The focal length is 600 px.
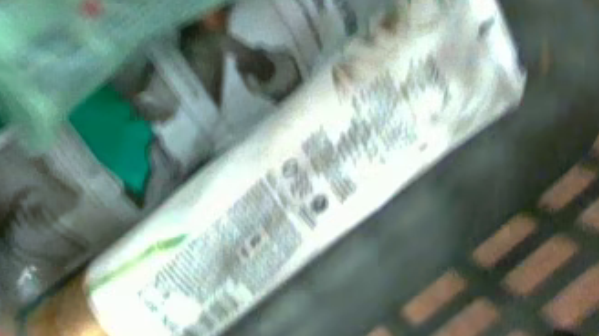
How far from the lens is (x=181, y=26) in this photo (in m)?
0.213

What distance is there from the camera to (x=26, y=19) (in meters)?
0.173

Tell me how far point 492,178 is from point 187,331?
0.471 ft

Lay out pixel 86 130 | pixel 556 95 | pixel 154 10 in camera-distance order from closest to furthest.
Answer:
pixel 154 10, pixel 86 130, pixel 556 95

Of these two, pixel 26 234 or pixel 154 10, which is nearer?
pixel 154 10

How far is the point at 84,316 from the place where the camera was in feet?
0.666

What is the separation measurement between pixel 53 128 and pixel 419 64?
0.132 meters

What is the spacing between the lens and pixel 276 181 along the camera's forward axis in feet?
0.693

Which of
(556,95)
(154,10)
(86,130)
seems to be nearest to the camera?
(154,10)

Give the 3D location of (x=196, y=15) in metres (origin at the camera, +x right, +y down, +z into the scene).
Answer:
(-0.038, -0.056, 0.213)

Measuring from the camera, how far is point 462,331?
222mm

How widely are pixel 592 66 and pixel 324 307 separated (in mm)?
152

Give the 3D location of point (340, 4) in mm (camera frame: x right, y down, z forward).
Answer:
(15, -62, 225)

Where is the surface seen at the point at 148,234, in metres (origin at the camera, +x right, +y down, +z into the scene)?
(-0.054, 0.024, 0.210)

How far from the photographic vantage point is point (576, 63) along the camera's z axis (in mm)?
254

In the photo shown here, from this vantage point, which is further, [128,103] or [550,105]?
[550,105]

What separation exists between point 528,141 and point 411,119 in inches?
2.68

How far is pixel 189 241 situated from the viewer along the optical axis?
0.207m

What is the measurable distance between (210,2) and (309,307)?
0.449 feet

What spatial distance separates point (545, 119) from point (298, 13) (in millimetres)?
118

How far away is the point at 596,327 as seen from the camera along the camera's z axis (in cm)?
19.1

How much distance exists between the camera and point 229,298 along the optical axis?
8.49 inches
